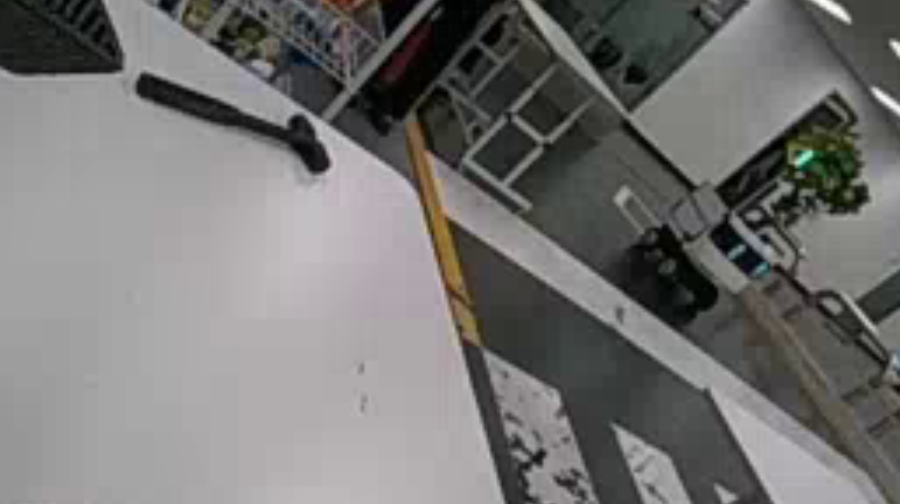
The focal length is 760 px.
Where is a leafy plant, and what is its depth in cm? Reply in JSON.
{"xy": [828, 190], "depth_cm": 759.6}
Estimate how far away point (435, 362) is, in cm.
68.3
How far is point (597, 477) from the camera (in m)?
2.551
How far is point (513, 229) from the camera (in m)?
3.783
